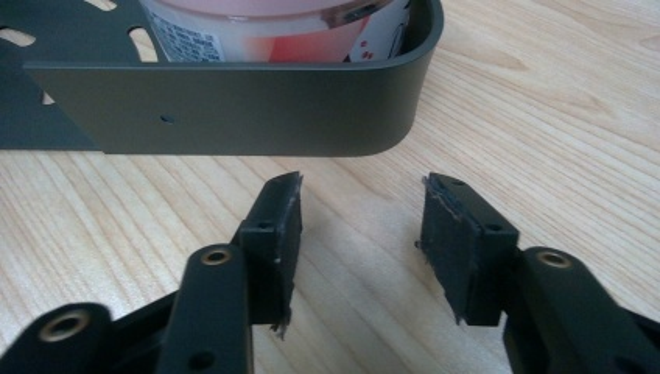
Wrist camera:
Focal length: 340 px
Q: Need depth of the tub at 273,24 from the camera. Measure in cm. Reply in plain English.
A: It's roughly 8.6 centimeters from the lens.
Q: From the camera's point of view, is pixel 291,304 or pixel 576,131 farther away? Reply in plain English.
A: Probably pixel 576,131.
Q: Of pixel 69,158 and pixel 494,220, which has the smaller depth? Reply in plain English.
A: pixel 494,220
